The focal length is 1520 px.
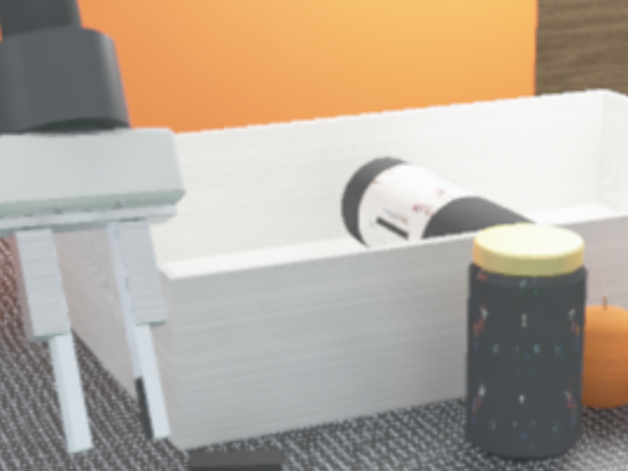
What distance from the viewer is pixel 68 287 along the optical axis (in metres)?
1.231

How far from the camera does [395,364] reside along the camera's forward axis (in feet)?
3.474

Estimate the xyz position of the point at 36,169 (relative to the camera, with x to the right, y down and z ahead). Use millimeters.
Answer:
(-139, -33, 767)

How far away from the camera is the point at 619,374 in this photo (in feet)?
3.380

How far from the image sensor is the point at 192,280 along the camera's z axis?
38.55 inches

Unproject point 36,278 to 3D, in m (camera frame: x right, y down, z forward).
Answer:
(-0.141, 0.022, 0.773)

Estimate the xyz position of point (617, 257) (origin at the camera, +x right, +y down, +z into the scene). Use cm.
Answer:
(22.2, 1.6, 111.4)

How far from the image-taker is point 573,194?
1.566 metres

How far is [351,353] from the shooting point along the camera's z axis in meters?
1.042

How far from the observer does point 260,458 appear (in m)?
0.949

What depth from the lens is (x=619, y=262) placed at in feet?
3.661

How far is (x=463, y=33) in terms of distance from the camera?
5.611 ft
